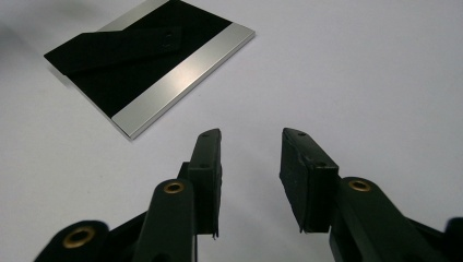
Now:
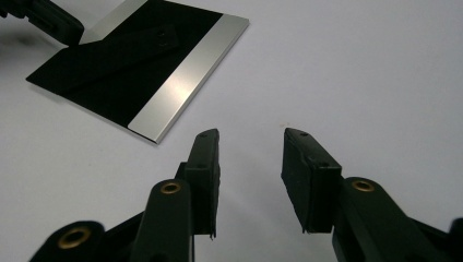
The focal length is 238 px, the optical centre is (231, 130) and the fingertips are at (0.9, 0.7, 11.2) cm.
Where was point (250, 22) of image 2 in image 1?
[256, 34]
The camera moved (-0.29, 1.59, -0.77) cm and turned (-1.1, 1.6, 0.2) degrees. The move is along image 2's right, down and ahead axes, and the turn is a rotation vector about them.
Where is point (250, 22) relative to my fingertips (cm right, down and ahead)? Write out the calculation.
Same point in image 1: (256, 34)
Lens distortion: small
Corrected for the turn = (256, 34) rotated by (1.1, -1.6, -0.2) degrees = (249, 29)
Disparity in y = 29 - 22 = 7 px, too small to triangulate
Depth by eye ≈ 24.8 cm
Right of the camera = (x - centre x) · depth / focal length = (250 - 231) · 24.8 / 238 = 2.0 cm
Down from the camera = (y - centre y) · depth / focal length = (22 - 130) · 24.8 / 238 = -11.3 cm
Offset = (right, down, depth) - fingertips = (2.0, -11.3, 24.8) - (0.9, 0.7, 11.2) = (1.1, -12.0, 13.6) cm
Is that point where the fingertips would close? no
